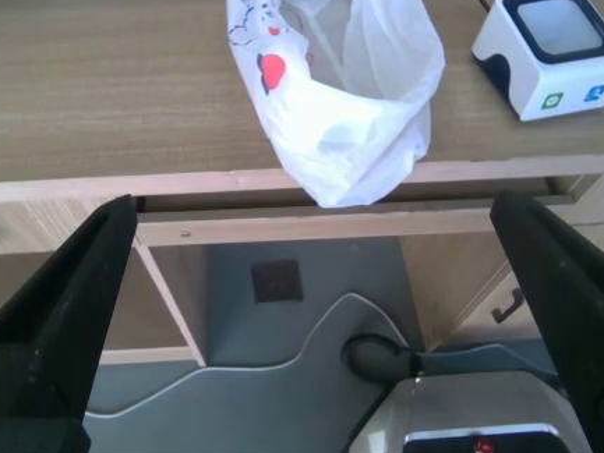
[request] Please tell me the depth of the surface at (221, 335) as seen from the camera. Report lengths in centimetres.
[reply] Roughly 103.9 cm from the viewpoint.
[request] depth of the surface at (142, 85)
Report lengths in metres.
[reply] Maybe 0.463 m.
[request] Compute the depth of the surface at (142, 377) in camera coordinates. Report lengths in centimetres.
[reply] Roughly 98.1 cm.
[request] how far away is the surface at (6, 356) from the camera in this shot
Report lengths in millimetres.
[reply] 74 mm, roughly.
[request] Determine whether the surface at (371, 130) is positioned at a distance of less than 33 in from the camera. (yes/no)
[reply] yes
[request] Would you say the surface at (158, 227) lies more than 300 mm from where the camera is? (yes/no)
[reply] yes
